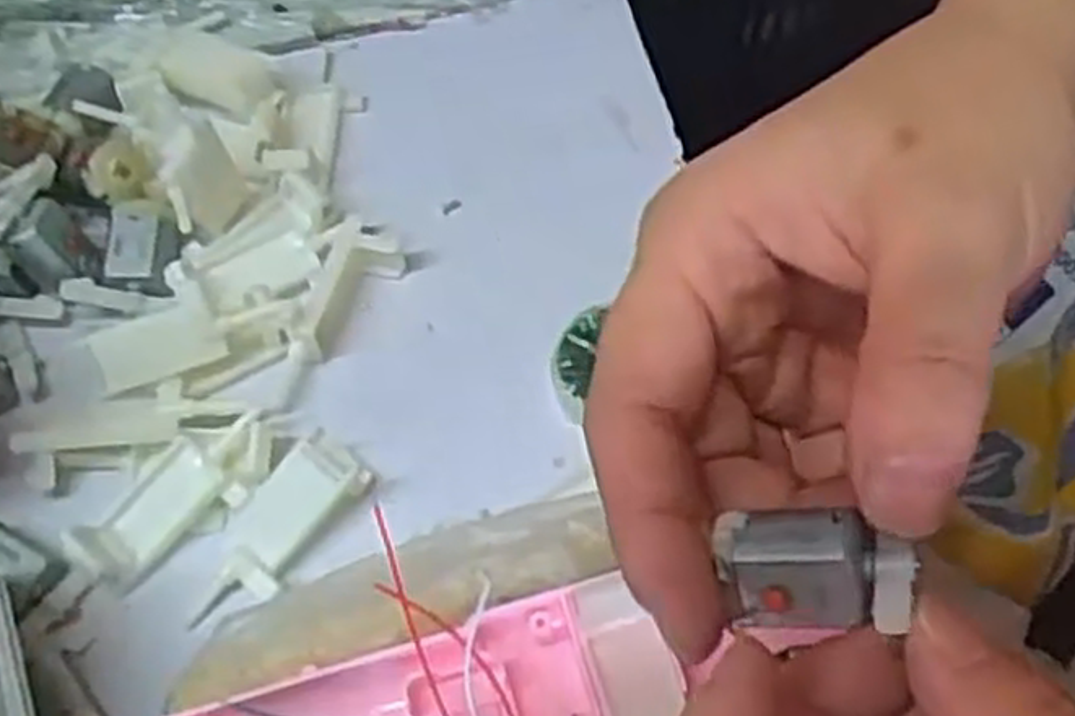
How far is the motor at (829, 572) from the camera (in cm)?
19.9
